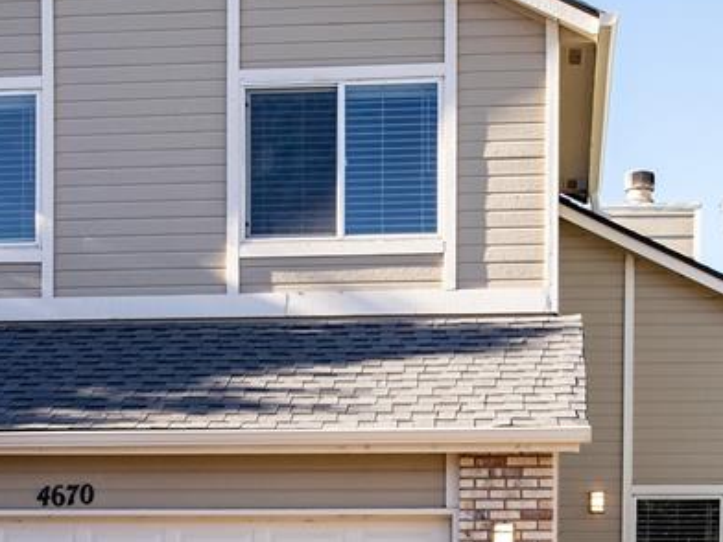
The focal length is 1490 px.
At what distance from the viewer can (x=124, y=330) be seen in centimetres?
1065

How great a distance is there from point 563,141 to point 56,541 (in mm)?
6370

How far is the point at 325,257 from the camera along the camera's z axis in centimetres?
1081

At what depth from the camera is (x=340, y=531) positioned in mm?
9615

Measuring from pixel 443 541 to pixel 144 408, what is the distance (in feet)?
6.85

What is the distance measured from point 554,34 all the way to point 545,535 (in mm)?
3641

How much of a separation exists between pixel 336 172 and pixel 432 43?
1147 millimetres

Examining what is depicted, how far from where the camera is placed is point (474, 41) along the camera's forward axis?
10.9 metres

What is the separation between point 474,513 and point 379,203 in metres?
2.55

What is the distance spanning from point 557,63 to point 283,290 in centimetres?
252

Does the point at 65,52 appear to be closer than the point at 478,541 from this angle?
No

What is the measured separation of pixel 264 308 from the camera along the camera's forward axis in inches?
424

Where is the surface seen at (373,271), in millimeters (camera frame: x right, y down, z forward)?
(80, 10, 10800)

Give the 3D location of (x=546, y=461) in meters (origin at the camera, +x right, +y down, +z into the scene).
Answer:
(1.15, 1.19, 9.37)

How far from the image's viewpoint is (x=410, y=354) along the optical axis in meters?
10.1

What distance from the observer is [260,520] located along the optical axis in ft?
31.6

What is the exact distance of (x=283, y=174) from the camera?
1091cm

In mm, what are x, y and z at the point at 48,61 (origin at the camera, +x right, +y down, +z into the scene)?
(-2313, -1547, 11050)

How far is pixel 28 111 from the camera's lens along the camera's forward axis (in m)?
11.1
